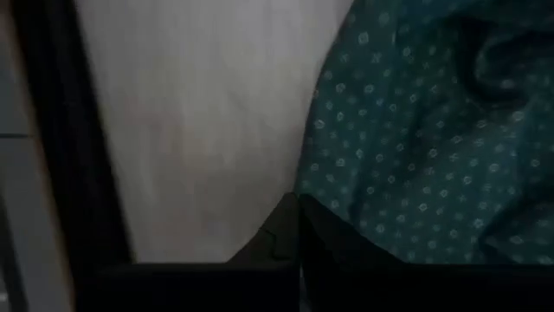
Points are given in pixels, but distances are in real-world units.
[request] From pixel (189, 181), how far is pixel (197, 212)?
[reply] 0.7 in
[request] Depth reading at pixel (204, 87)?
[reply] 5.7 in
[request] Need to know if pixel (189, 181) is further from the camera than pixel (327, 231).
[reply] Yes
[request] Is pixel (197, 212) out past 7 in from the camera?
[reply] No
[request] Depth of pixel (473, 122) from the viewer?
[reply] 5.0 in
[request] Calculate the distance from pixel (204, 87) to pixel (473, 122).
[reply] 5.1 in
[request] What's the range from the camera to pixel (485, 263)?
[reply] 5.2 in
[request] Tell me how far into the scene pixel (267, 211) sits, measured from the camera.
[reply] 5.6 in
